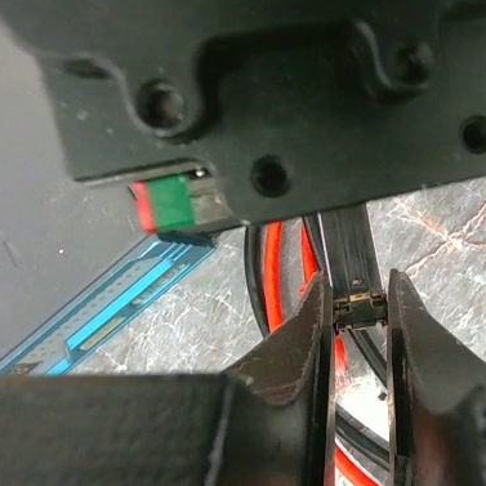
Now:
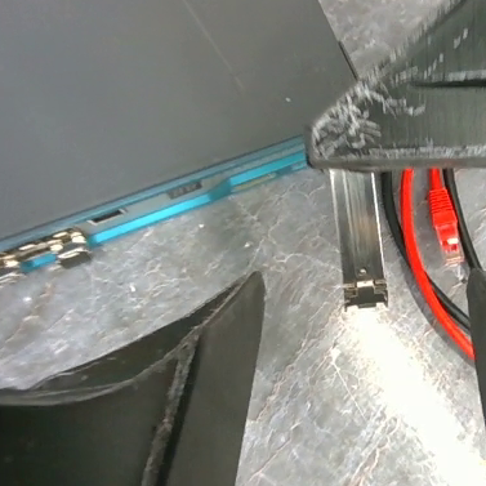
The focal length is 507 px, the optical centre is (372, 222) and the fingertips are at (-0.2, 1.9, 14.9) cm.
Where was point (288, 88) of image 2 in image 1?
[57, 236]
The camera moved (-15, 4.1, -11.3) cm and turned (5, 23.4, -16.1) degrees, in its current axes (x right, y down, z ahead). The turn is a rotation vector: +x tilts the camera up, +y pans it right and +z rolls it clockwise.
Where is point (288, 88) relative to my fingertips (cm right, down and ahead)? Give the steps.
Same point in image 1: (57, 236)
Lens distortion: small
Without the rotation = (57, 236) rotated by (-5, -23.4, 16.1) degrees = (-347, 129)
Shift in x = -347 − 288 = -635 px
Pixels from centre = -347 − 372 = -719 px
Depth = (focal length × move right − pixels from centre × move ahead) ÷ shift = (507 × (-15) − (-719) × (-11.3)) ÷ (-635) = (-7605 − 8124.7) ÷ (-635) = -15729.7 ÷ (-635) = 24.8 cm
Right of the camera = (x − centre x) × depth ÷ focal length = (288 − 372) × 24.8 ÷ 507 = -4.1 cm
Down from the camera = (y − centre y) × depth ÷ focal length = (88 − 222) × 24.8 ÷ 507 = -6.6 cm
Offset = (right, down, depth) − fingertips = (-4.1, -6.6, 24.8) − (-0.2, 1.9, 14.9) = (-3.9, -8.5, 9.9) cm
Would closing now pinch that exact spot? no
